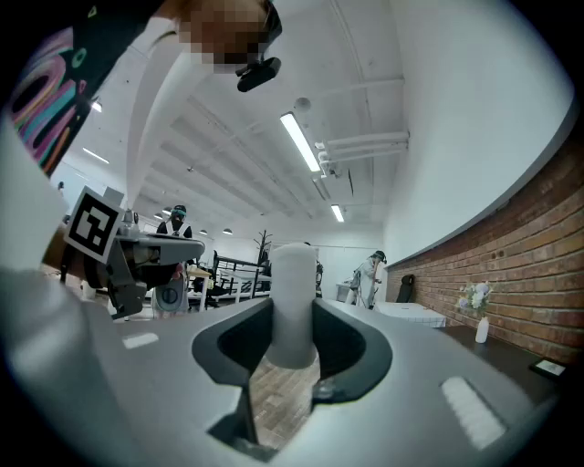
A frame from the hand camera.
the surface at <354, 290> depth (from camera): 2.11 meters
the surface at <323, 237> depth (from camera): 5.10 meters
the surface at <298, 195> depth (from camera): 4.28 meters
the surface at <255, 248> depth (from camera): 5.26 meters
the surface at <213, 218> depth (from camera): 5.91 meters
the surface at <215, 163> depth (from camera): 3.10 meters
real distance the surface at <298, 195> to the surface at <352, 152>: 2.60 meters
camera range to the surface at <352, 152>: 1.77 meters
